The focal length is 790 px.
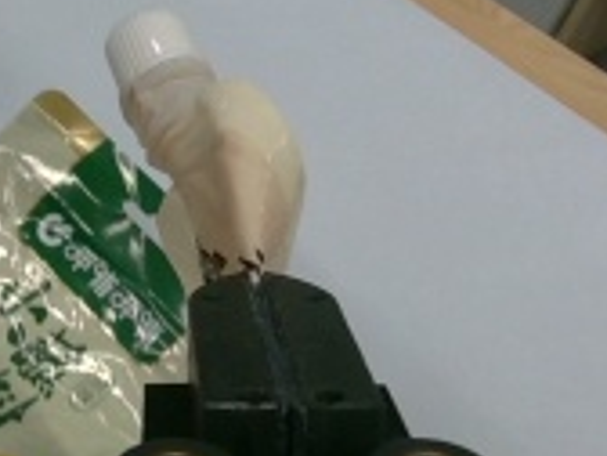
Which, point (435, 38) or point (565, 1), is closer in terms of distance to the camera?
point (435, 38)

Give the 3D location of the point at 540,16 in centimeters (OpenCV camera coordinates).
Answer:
(42.5, -38.4, 155.3)

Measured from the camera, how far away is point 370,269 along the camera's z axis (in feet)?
1.093

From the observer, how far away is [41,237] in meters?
0.274

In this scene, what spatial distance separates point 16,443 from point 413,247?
18.8 cm

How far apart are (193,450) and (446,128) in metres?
0.357

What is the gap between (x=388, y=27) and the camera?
46.6 cm

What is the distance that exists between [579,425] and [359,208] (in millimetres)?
125

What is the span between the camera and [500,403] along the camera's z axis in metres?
0.302

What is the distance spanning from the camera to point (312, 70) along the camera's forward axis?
1.381ft

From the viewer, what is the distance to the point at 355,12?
468 millimetres

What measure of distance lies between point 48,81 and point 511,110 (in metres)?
0.238

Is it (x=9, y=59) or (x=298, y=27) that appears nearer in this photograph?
(x=9, y=59)

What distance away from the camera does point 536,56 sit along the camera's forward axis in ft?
1.692

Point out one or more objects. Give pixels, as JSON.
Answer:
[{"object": "small spouted pouch", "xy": [218, 157]}]

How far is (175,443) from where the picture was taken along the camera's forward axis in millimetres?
72

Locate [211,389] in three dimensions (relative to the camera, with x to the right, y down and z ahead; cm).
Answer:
(-0.9, 1.6, 7.8)

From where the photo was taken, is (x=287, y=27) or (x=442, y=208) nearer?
(x=442, y=208)
